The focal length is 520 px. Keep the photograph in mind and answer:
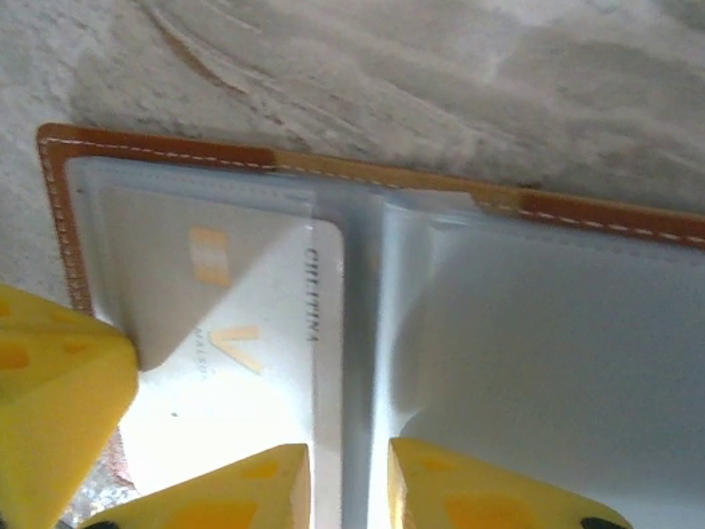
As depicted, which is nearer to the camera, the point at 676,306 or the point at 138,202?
the point at 676,306

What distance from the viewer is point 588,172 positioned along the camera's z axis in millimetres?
74

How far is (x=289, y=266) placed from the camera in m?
0.093

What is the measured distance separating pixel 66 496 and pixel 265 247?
0.061m

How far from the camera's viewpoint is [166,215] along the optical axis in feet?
0.332

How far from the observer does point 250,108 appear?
0.304ft

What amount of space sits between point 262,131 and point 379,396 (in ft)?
0.172

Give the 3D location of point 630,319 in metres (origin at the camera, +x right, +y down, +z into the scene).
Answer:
(0.040, 0.008, 0.075)

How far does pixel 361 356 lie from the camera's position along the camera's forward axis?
95 millimetres

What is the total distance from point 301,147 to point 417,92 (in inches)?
0.91

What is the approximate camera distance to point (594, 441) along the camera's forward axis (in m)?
0.083

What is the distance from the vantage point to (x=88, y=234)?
113mm

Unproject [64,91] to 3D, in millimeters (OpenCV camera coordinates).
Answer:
(-62, -37, 110)

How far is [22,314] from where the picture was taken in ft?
0.339

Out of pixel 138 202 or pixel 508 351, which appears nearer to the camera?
pixel 508 351

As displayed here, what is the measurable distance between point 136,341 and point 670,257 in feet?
0.344

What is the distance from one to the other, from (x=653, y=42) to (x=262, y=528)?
77mm

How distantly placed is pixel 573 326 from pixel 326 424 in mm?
50

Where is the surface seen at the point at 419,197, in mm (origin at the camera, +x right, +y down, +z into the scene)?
(11, -11, 84)

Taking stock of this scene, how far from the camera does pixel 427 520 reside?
0.064 meters
